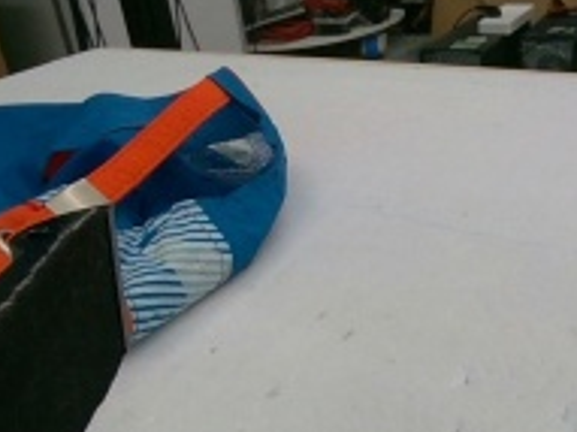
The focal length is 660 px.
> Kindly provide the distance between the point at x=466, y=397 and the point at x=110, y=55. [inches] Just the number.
22.7
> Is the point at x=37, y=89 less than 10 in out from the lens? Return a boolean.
False
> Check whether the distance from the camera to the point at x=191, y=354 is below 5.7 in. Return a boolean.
False
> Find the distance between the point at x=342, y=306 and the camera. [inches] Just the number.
9.0
